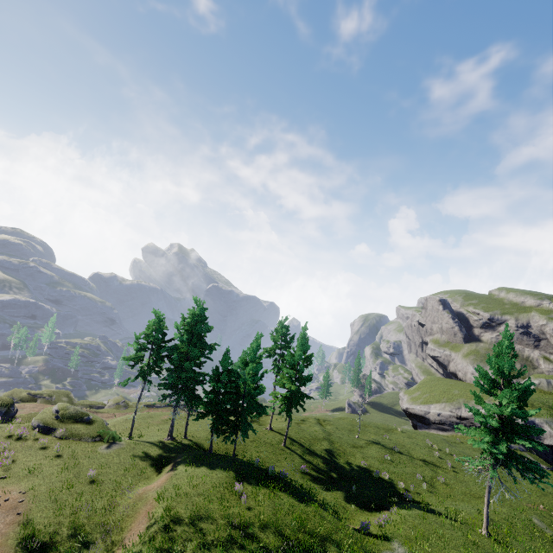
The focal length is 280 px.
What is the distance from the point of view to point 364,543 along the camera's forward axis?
15891 mm

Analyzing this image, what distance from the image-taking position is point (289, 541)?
13.6m

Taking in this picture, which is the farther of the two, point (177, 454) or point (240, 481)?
point (177, 454)

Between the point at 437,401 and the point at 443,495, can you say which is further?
the point at 437,401

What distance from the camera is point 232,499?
17.1m

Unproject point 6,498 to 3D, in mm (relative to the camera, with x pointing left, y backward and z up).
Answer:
(16022, -16406, -13151)

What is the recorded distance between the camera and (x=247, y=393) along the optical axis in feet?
79.6

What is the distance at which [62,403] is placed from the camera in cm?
2653

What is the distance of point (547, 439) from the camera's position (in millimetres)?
38688

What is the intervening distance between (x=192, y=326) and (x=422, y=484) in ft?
92.0

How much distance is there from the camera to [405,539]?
1731 cm

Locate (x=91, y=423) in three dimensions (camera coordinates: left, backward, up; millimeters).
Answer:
(17082, -25484, -13578)

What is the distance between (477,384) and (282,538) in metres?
18.6

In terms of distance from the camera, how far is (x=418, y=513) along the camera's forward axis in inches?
819

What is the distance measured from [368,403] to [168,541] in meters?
76.8

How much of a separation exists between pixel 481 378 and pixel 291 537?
1866 cm

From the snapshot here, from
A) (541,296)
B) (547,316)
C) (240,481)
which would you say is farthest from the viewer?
(541,296)

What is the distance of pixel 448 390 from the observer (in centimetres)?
5175

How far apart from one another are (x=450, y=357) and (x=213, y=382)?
64249mm

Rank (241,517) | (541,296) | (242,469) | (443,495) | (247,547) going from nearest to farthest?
(247,547), (241,517), (242,469), (443,495), (541,296)

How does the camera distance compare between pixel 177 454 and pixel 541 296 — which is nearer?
pixel 177 454

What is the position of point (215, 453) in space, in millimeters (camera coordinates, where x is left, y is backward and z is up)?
(5318, -24141, -15427)

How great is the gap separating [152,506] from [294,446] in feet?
58.4
